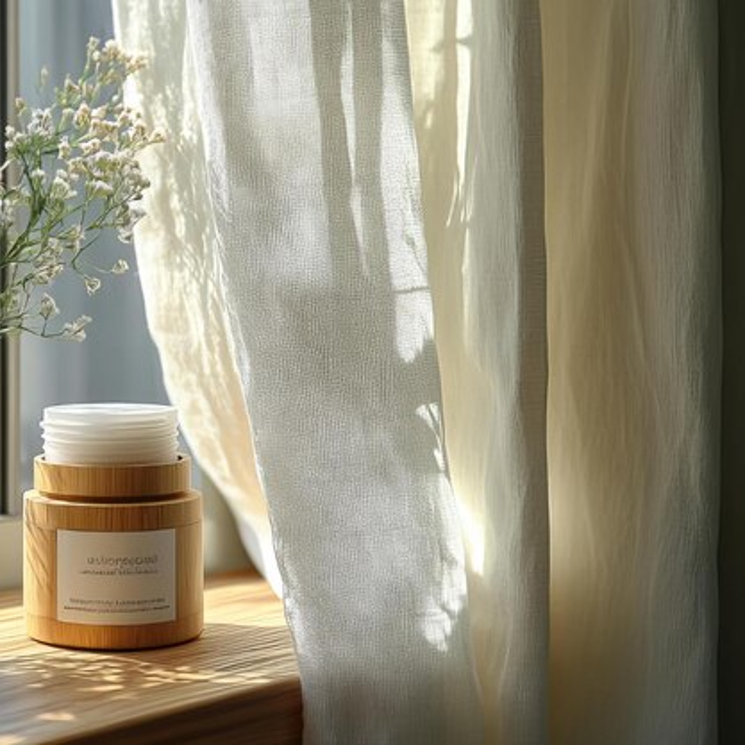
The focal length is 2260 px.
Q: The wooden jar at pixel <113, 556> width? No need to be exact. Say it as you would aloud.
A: eight centimetres
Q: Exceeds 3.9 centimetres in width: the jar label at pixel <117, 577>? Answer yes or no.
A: yes
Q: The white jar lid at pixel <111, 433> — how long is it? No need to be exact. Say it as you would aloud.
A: six centimetres
